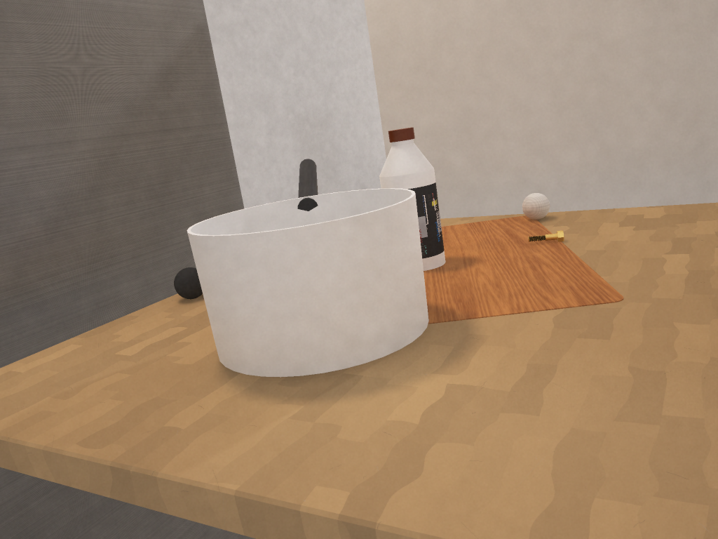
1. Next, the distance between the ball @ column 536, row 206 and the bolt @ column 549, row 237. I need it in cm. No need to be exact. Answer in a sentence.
The direct distance between the ball @ column 536, row 206 and the bolt @ column 549, row 237 works out to 14 centimetres.
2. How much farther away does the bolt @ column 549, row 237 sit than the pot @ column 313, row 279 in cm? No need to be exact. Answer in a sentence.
The camera's distance to the bolt @ column 549, row 237 is greater than its distance to the pot @ column 313, row 279 by 31 centimetres.
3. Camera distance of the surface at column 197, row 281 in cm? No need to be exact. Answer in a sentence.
Relative to the camera, the surface at column 197, row 281 sits at a depth of 75 centimetres.
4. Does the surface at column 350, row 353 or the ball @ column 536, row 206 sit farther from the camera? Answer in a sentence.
Of the surface at column 350, row 353 and the ball @ column 536, row 206, the one sitting further away is the ball @ column 536, row 206.
